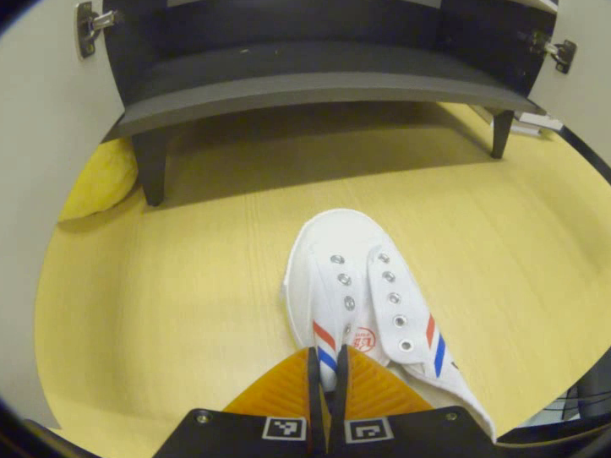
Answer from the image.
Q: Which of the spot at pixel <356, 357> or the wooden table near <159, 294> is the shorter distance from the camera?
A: The spot at pixel <356, 357>
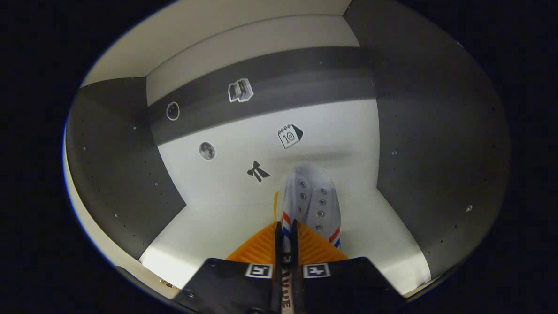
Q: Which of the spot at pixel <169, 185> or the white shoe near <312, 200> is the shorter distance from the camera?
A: The white shoe near <312, 200>
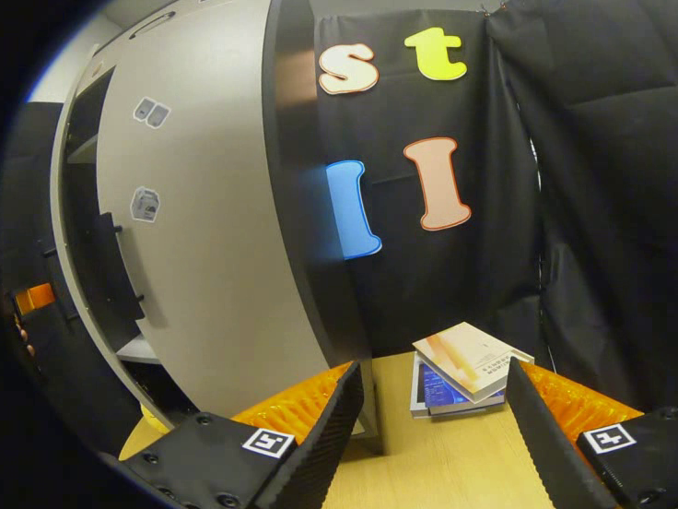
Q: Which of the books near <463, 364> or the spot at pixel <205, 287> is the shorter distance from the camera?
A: The spot at pixel <205, 287>
